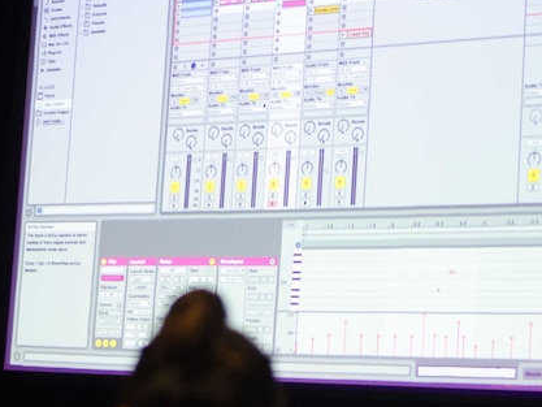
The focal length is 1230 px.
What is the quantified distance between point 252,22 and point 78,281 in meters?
0.59

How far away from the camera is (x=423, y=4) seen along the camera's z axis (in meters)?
2.18

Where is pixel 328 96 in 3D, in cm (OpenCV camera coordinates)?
(10, -19, 221)

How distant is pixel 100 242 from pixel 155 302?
0.17m

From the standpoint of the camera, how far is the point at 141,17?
2.44 metres

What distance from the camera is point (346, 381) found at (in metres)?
2.07

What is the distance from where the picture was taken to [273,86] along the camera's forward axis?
2.27 meters

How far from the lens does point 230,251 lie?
2.24 m

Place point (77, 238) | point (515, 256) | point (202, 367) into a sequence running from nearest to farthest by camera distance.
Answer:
point (202, 367), point (515, 256), point (77, 238)

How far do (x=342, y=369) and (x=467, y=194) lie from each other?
1.21ft

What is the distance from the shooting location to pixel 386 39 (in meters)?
2.19

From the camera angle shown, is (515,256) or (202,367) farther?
(515,256)

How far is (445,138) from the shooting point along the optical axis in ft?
6.86

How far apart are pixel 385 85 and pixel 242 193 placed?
33 centimetres

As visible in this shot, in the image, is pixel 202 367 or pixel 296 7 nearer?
pixel 202 367

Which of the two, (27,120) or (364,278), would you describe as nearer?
(364,278)

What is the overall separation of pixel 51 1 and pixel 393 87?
780 mm

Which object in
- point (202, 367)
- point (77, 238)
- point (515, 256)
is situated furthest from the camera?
point (77, 238)

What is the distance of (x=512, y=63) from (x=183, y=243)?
0.68 metres

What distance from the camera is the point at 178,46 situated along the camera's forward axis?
2.38m

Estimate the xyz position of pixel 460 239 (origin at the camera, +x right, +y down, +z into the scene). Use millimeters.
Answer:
(318, 60, 2041)

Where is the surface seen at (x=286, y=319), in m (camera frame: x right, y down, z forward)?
(0.03, 0.20, 2.16)

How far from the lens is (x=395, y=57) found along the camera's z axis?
217 cm
